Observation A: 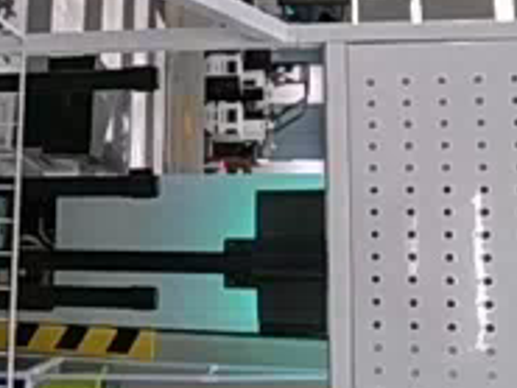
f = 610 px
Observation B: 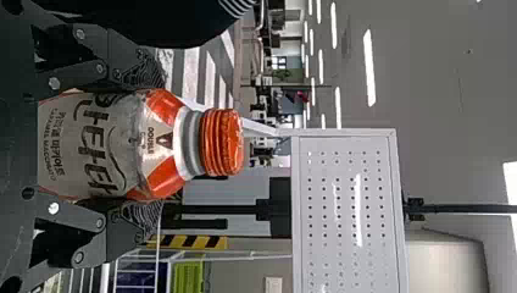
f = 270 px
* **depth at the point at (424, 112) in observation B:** 267.6 centimetres
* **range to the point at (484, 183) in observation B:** 194.8 centimetres
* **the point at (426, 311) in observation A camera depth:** 45.4 centimetres
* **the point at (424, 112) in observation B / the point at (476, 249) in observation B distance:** 134.9 centimetres
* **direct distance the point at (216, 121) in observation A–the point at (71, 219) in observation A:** 519.8 centimetres
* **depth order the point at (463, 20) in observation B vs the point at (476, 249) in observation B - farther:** the point at (463, 20) in observation B
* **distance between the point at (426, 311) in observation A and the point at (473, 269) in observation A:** 4.4 centimetres
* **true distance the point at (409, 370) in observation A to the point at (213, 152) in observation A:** 692.9 centimetres
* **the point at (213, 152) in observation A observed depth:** 732.1 centimetres
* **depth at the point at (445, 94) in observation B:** 239.4 centimetres
